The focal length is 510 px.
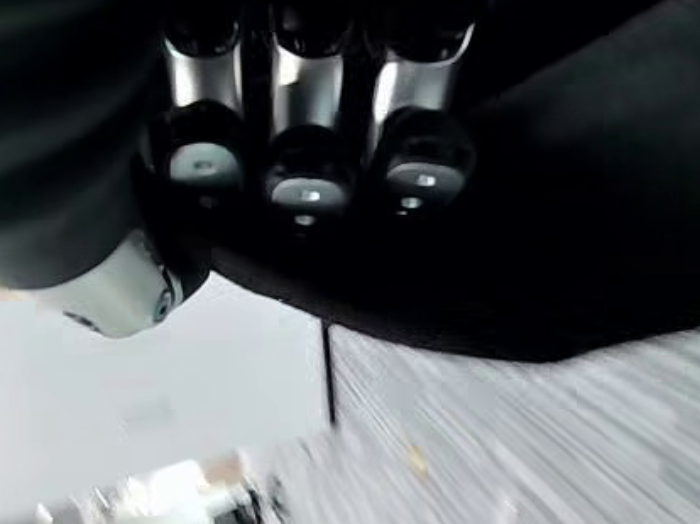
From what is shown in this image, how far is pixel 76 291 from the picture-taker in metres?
0.087

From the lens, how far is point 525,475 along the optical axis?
145.3 cm

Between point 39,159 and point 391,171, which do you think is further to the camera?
point 391,171

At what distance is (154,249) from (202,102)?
0.030 metres

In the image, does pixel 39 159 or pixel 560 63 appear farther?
pixel 560 63

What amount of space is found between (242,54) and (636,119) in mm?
106

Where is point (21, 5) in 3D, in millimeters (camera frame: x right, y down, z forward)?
(-34, -26, 49)

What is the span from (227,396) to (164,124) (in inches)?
92.91

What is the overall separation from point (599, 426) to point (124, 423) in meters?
1.811

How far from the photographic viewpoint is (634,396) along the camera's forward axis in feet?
3.730

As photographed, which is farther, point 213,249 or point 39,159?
point 213,249

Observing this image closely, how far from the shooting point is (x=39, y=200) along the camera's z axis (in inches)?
2.60

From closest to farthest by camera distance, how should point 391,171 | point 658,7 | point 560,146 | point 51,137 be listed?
point 51,137, point 391,171, point 560,146, point 658,7

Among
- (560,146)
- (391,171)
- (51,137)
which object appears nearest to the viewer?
(51,137)

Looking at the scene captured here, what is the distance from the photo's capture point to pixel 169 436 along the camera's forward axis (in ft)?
7.302

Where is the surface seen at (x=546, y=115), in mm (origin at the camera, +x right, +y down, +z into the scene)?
(45, -34, 132)

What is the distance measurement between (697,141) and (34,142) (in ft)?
0.496

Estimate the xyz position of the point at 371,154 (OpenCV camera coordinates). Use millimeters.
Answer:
(3, -18, 87)

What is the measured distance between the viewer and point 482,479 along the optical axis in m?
1.626

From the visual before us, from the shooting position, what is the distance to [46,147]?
0.061 metres

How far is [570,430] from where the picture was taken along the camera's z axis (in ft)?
4.252

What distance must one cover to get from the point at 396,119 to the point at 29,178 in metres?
0.055

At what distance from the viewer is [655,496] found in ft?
3.661
